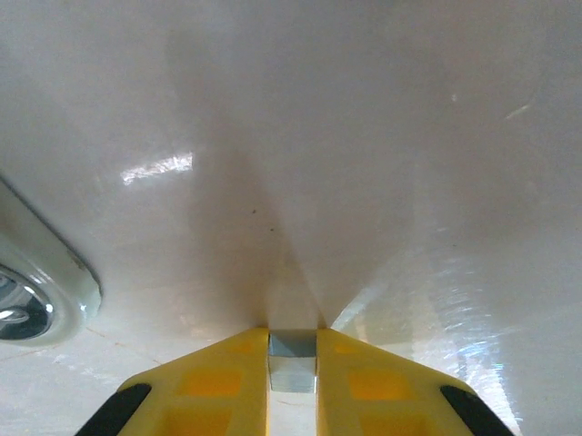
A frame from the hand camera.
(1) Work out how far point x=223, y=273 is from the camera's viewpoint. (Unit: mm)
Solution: Approximately 76 mm.
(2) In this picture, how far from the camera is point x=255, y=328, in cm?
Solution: Approximately 8.9 cm.
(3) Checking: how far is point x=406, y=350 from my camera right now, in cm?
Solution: Approximately 9.4 cm.
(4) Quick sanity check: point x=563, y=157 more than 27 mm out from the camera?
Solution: Yes.
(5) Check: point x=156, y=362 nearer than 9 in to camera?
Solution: Yes.
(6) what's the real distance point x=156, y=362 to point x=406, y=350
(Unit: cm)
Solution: Approximately 7.0 cm.
